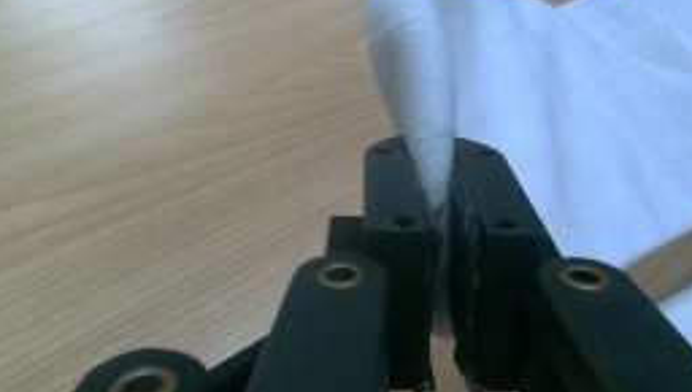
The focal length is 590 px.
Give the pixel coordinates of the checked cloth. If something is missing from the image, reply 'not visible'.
not visible
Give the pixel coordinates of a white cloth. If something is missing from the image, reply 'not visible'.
column 574, row 109
